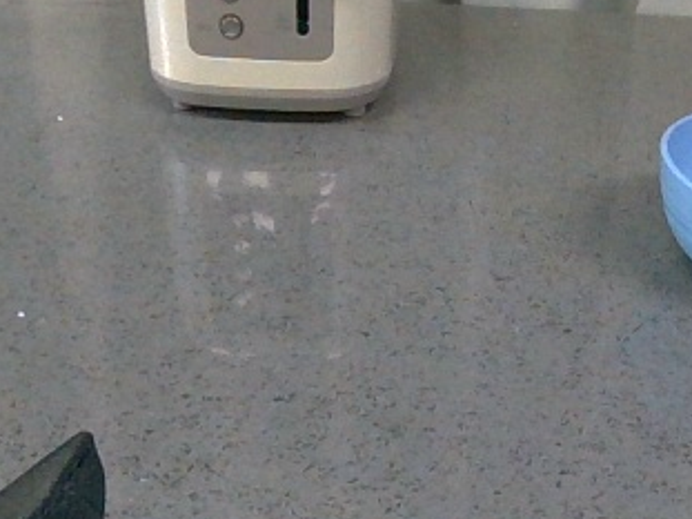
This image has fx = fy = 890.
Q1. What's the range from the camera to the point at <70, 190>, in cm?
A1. I'd say 47.8 cm.

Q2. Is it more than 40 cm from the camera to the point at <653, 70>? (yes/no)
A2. Yes.

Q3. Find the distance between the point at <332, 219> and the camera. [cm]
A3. 45.3 cm from the camera.

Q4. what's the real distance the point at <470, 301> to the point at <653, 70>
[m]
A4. ~0.363 m

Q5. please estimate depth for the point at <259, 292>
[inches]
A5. About 15.6 in.

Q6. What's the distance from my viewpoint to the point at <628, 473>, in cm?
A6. Approximately 30.3 cm.

